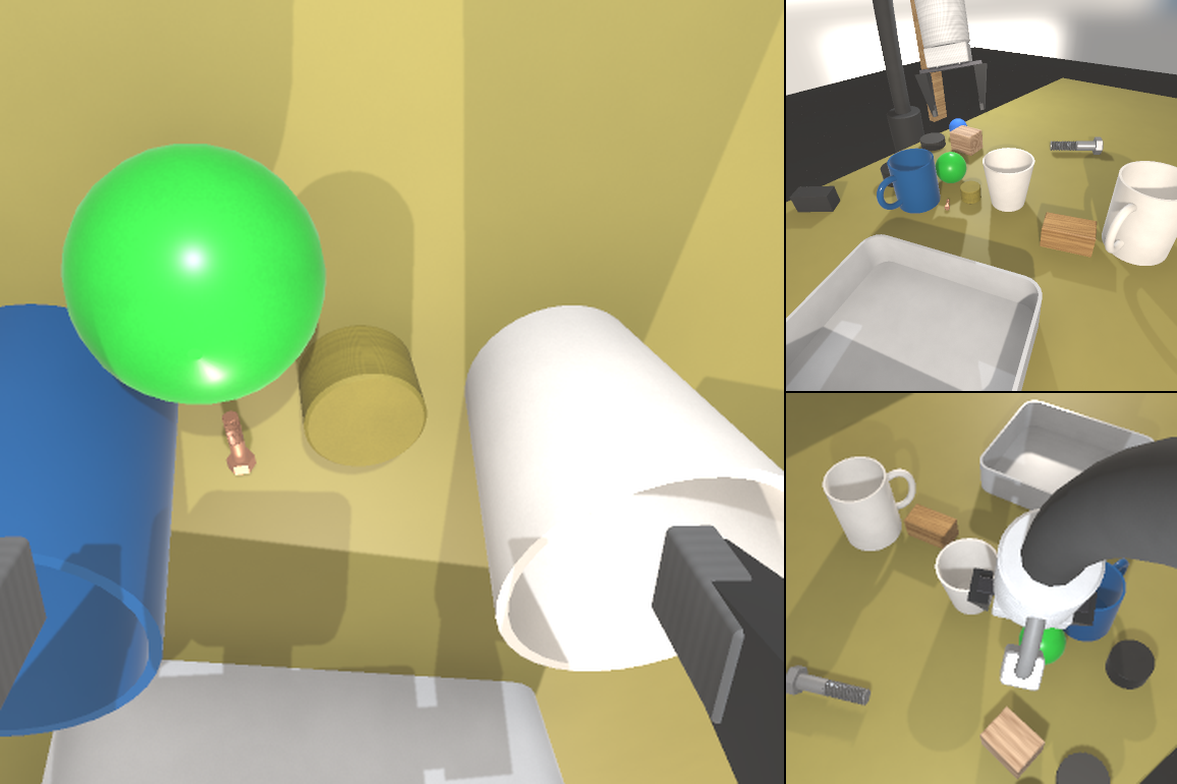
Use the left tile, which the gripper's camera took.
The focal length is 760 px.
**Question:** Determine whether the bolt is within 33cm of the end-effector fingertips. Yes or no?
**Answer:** Yes

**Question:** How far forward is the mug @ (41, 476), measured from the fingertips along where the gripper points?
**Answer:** About 6cm, forward only.

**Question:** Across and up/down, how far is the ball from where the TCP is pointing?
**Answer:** I'd say 3cm to the left and 2cm up.

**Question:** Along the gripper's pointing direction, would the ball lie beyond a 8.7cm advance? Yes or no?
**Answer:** No

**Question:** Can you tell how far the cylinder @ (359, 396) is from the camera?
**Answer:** About 20cm from the camera.

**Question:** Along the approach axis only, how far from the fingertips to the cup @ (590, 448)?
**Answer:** Around 8cm to go.

